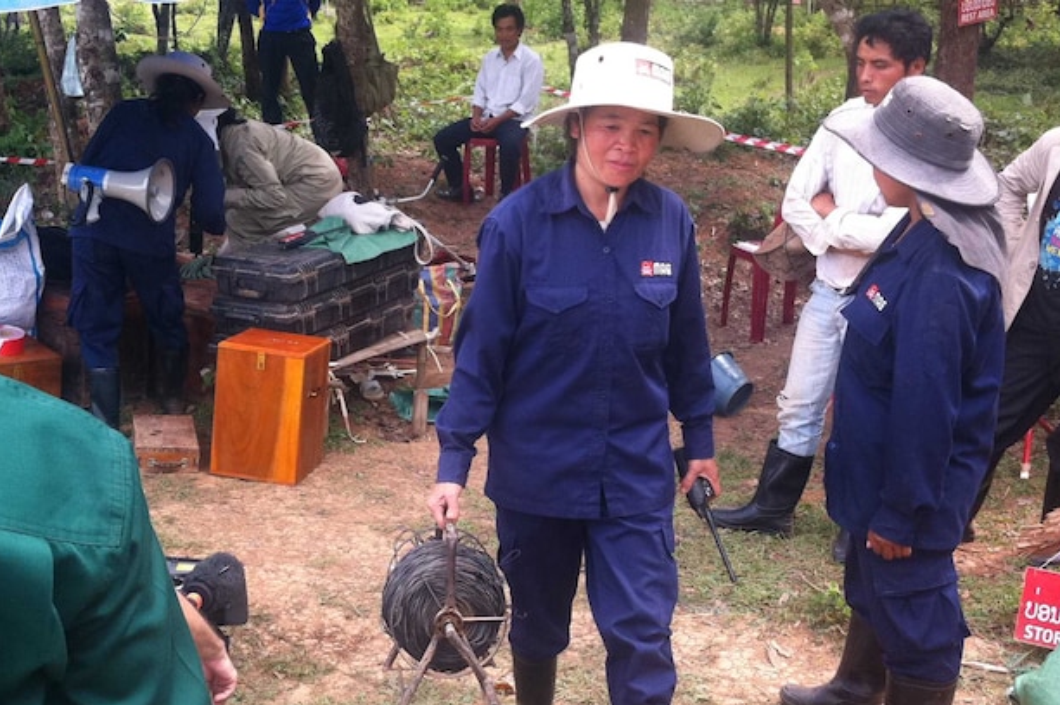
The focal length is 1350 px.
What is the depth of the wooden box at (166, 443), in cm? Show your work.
Endpoints: (133, 445), (199, 446)
Physical size ≈ 32.4 cm
Apparent size = sqrt((199 - 133)^2 + (446 - 445)^2) = 66 px
Distance from the camera = focal length * physical size / apparent size = 1350 * 32.4 / 66 = 662.7 cm
